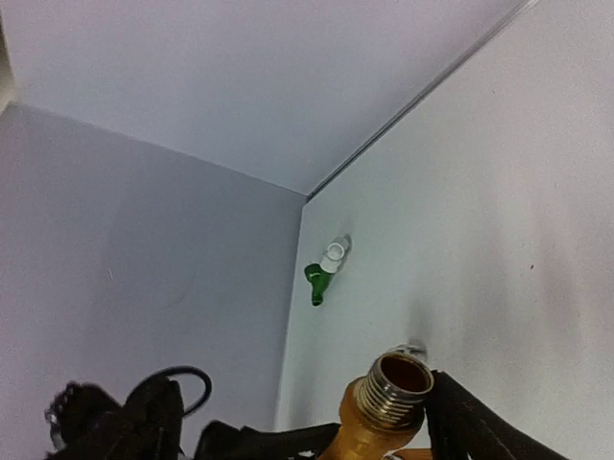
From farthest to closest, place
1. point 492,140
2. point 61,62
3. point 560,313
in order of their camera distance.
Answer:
point 61,62 > point 492,140 > point 560,313

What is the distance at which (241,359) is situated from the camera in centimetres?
74.6

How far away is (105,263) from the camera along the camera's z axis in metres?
0.682

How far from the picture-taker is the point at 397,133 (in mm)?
590

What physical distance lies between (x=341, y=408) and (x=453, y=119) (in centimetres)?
47.7

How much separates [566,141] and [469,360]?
0.264m

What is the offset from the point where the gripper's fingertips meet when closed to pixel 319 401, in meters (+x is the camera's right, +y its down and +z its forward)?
(0.035, 0.270, 0.472)

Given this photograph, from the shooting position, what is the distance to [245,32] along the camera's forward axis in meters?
0.505

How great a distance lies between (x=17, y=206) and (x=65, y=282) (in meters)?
0.243

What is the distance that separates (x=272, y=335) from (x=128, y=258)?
0.404 m

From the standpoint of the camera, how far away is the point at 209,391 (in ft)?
2.256

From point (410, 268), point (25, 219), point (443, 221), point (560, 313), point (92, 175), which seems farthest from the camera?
point (92, 175)

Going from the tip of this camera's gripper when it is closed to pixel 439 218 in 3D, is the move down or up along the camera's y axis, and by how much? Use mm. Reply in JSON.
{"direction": "up", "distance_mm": 69}

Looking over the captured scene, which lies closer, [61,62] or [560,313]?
[560,313]

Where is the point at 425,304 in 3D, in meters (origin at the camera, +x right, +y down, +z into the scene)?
(0.166, 0.098, 0.411)

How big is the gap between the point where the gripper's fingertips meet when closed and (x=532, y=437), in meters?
0.281

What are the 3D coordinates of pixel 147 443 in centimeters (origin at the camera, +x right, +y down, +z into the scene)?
(-4.3, 6.0, 7.3)

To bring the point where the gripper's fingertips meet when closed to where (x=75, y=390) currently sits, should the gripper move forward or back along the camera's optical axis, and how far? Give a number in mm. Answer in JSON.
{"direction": "forward", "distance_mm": 19}

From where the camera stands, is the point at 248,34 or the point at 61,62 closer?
the point at 248,34

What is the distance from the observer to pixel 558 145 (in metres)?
0.273

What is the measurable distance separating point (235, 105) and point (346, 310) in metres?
0.485

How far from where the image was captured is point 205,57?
56.0cm

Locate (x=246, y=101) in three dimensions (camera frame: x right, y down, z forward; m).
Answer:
(-0.115, -0.277, 0.665)

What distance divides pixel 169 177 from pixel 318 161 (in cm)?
39.5

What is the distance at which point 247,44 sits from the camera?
0.530 m

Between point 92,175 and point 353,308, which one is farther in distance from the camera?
point 92,175

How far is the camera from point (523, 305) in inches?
10.91
